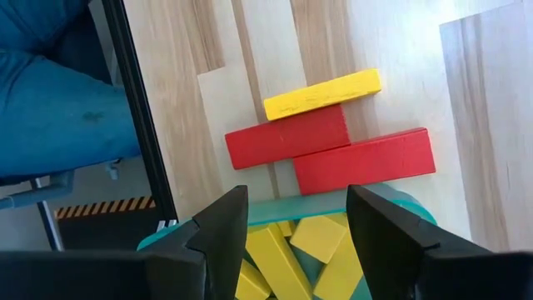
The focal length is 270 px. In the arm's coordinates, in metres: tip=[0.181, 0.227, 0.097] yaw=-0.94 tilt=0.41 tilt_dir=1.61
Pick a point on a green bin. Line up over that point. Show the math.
Green bin: pixel (312, 207)
Going straight down, the gripper lands at: (327, 163)
Error right in the image: about -0.003 m
Error up in the image: about -0.020 m
Image right, in the arm's axes = (cos(yaw), sin(yaw)) = (cos(-0.94), sin(-0.94)) = (0.590, -0.808)
Image up, in the arm's axes = (-sin(yaw), cos(yaw)) = (0.808, 0.590)
Move = error right * image right + error up * image up = -0.003 * (0.590, -0.808) + (-0.020) * (0.808, 0.590) = (-0.018, -0.009) m
Target = tip + move = (0.181, 0.227) + (-0.018, -0.009) = (0.163, 0.218) m
Length of the move = sqrt((-0.018)^2 + (-0.009)^2) = 0.02012 m
Lined up before the move (within 0.02 m)? 0.02012 >= 0.02, so no
